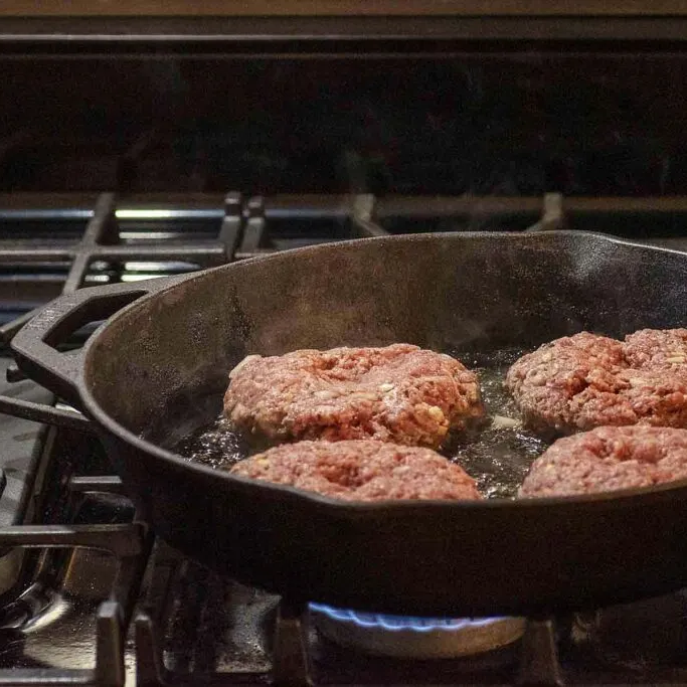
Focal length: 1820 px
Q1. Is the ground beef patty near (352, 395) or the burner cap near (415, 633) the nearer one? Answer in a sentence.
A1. Of the burner cap near (415, 633) and the ground beef patty near (352, 395), the one nearer the lens is the burner cap.

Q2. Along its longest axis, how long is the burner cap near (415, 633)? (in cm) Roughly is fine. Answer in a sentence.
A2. The longest visible dimension of the burner cap near (415, 633) is 8 centimetres.

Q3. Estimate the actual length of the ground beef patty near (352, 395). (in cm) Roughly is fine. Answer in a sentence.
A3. Lengthwise, the ground beef patty near (352, 395) comes in at around 11 centimetres.

